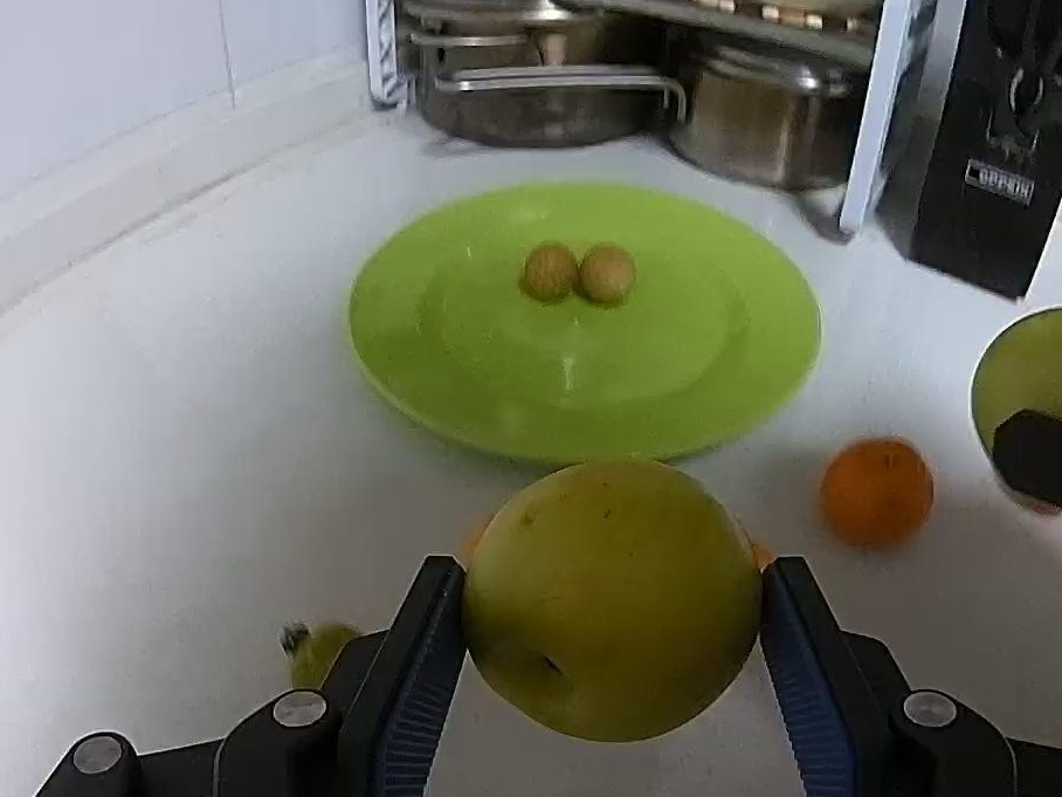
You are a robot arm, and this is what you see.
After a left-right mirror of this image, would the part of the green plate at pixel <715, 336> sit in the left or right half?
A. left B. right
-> A. left
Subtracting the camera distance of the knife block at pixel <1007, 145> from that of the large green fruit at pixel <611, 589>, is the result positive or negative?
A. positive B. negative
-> B. negative
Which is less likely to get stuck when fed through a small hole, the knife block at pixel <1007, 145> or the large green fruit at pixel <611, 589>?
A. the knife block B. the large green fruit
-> B. the large green fruit
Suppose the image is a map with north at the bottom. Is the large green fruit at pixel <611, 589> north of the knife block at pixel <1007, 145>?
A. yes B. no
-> A. yes
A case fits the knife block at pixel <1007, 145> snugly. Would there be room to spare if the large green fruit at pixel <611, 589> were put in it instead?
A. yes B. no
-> A. yes
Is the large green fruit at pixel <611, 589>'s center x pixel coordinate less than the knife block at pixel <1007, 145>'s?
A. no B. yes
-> B. yes
